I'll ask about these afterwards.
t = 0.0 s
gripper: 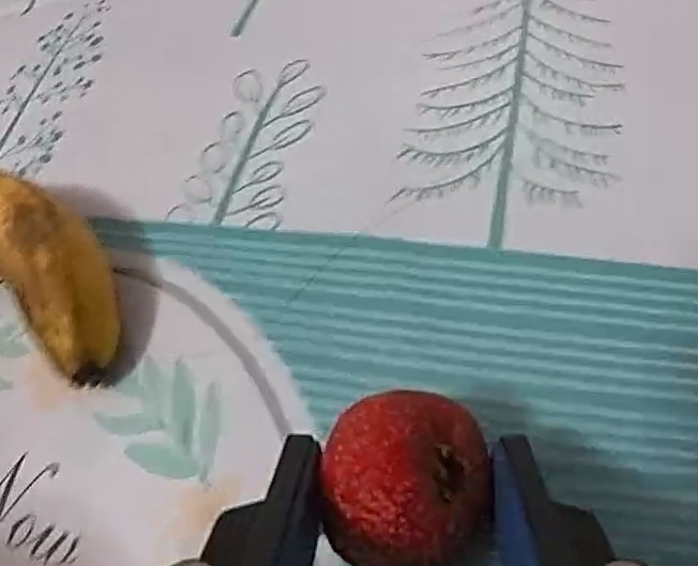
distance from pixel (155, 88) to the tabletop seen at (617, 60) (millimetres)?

I get 166 millimeters.

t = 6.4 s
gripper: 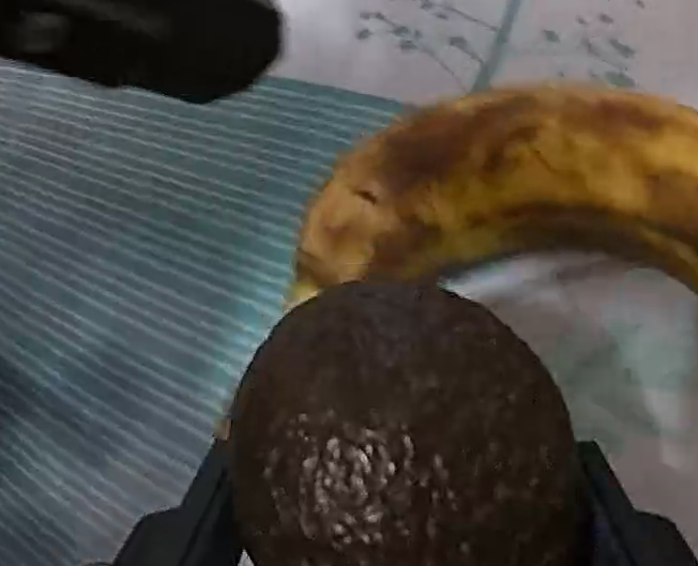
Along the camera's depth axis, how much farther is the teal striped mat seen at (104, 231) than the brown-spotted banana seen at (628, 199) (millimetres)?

Just about 65 millimeters.

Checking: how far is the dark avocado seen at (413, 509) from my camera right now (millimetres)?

The dark avocado seen at (413, 509) sits about 84 millimeters away.

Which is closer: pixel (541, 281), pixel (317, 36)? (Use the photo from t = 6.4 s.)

Looks like pixel (541, 281).

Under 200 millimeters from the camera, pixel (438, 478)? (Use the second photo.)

yes

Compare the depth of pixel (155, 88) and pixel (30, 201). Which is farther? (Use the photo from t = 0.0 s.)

Pixel (155, 88), by depth.

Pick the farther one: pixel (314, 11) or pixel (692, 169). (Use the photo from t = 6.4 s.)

Pixel (314, 11) is farther.

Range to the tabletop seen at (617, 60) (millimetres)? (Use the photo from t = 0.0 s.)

It's roughly 183 millimeters from the lens.

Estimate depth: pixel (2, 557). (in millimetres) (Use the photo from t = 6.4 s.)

Somewhere near 148 millimeters.

